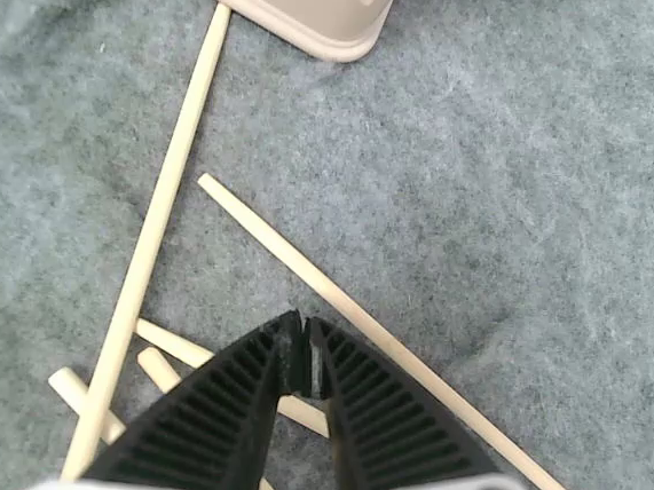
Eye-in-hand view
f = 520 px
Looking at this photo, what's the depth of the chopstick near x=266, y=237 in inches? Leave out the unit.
6.2
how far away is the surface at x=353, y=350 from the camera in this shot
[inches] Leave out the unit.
4.6
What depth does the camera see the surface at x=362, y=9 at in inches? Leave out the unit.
6.2
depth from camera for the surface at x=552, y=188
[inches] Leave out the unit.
7.9
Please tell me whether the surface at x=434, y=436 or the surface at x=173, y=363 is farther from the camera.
surface at x=173, y=363
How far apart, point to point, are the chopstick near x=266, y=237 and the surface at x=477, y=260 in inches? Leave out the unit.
3.0
